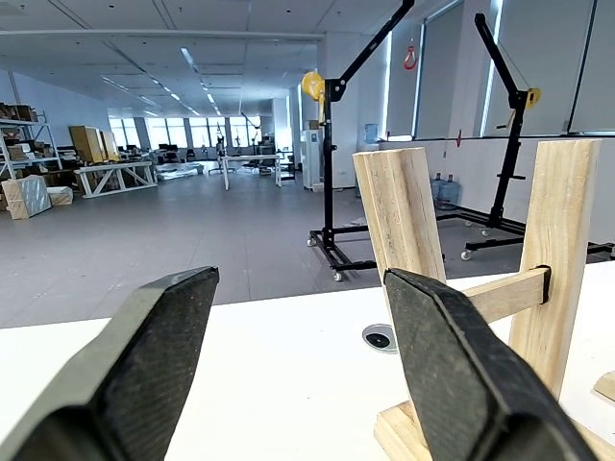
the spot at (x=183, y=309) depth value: 7.6 centimetres
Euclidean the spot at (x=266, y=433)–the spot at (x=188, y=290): 23.2 centimetres
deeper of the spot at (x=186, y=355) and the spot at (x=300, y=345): the spot at (x=300, y=345)
